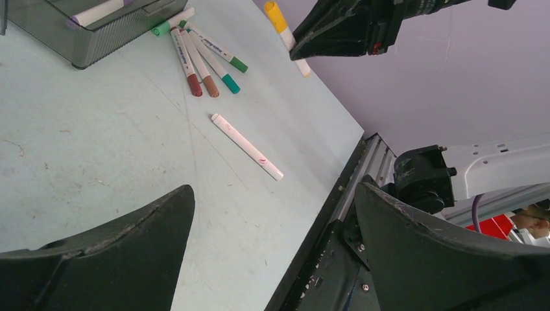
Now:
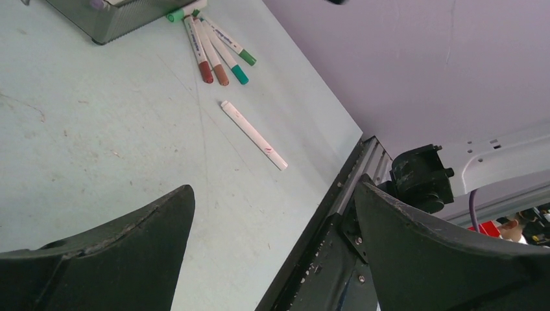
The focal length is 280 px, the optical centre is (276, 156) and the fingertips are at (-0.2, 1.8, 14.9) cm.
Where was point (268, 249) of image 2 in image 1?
[265, 266]
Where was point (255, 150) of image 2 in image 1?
[249, 162]
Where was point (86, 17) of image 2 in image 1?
[64, 41]
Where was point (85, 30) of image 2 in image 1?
[64, 55]
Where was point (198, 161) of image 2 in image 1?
[188, 179]
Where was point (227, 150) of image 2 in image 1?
[219, 166]
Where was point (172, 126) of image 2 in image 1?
[160, 145]
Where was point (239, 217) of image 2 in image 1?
[233, 235]
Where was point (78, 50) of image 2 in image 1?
[58, 77]
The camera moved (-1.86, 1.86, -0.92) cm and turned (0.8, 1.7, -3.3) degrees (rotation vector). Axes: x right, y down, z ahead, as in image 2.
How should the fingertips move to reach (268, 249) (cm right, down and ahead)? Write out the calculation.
Match in image 1: (265, 266)
Lens distortion: small
Corrected for the turn = (265, 266) rotated by (-0.8, -1.7, 3.3) degrees = (250, 270)
Parallax in y = 270 - 249 = 21 px
Pixels from centre = 270 - 156 = 114 px
Depth = (focal length * move down - pixels from centre * move ahead) / parallax = (280 * 1.86 - 114 * (-0.92)) / 21 = (520.8 - (-104.88)) / 21 = 625.68 / 21 = 29.8 cm
Right of the camera = (x - centre x) * depth / focal length = (268 - 276) * 29.8 / 280 = -0.9 cm
Down from the camera = (y - centre y) * depth / focal length = (249 - 156) * 29.8 / 280 = 9.9 cm
Offset = (right, down, depth) - fingertips = (-0.9, 9.9, 29.8) - (-0.2, 1.8, 14.9) = (-0.7, 8.1, 14.9) cm
Between the fingers? no
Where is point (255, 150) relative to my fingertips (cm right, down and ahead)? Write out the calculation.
Match in image 1: (249, 162)
Lens distortion: small
Corrected for the turn = (249, 162) rotated by (-0.8, -1.7, 3.3) degrees = (240, 164)
Parallax in x = 240 - 255 = -15 px
Pixels from centre = 240 - 276 = -36 px
Depth = (focal length * move right - pixels from centre * move ahead) / parallax = (280 * (-1.86) - (-36) * (-0.92)) / (-15) = (-520.8 - 33.12) / (-15) = -553.92 / (-15) = 36.9 cm
Right of the camera = (x - centre x) * depth / focal length = (255 - 276) * 36.9 / 280 = -2.8 cm
Down from the camera = (y - centre y) * depth / focal length = (150 - 156) * 36.9 / 280 = -0.8 cm
Offset = (right, down, depth) - fingertips = (-2.8, -0.8, 36.9) - (-0.2, 1.8, 14.9) = (-2.6, -2.6, 22.0) cm
Between the fingers? no
